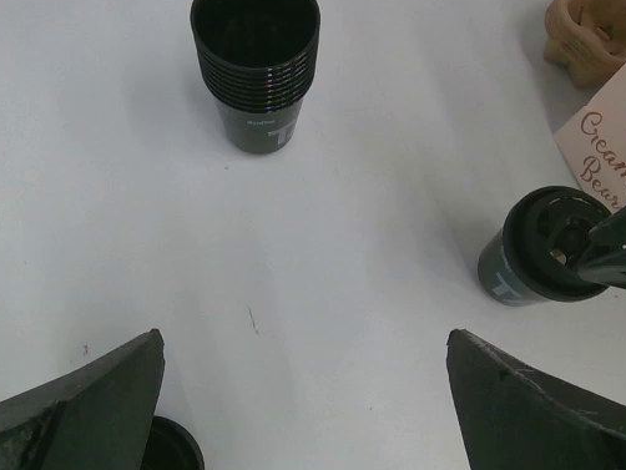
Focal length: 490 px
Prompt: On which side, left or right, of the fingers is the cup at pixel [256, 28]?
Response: left

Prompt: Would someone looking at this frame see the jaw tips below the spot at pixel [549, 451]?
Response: no

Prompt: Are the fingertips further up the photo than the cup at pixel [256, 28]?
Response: no

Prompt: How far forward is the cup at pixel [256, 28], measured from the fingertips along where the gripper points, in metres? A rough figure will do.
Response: 0.31

